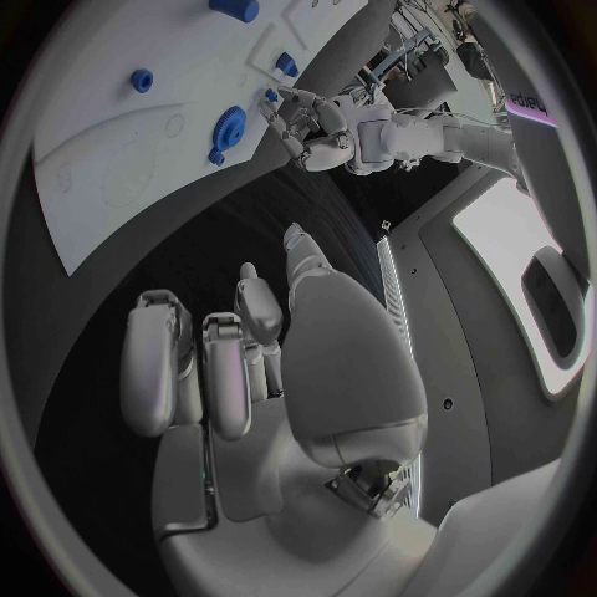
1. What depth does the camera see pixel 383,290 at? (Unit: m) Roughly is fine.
About 2.3 m from the camera.
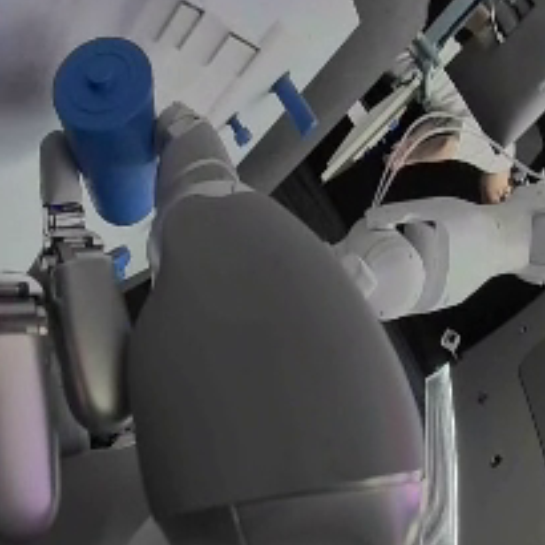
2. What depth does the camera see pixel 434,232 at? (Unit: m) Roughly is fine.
About 0.4 m from the camera.
